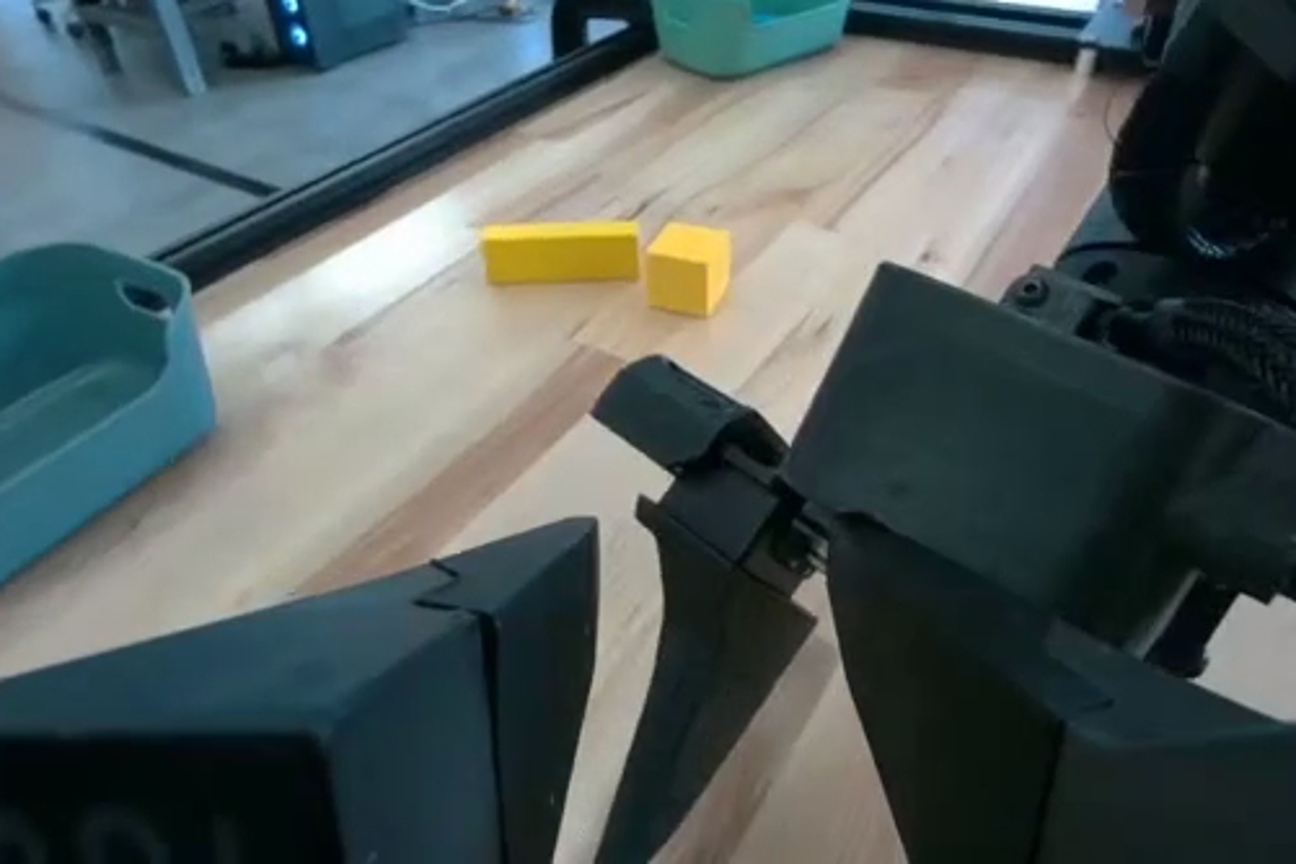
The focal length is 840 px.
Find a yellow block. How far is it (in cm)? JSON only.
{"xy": [691, 247], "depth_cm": 38.2}
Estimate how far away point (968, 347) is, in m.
0.12
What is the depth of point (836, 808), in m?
0.22
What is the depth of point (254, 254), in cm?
44.7
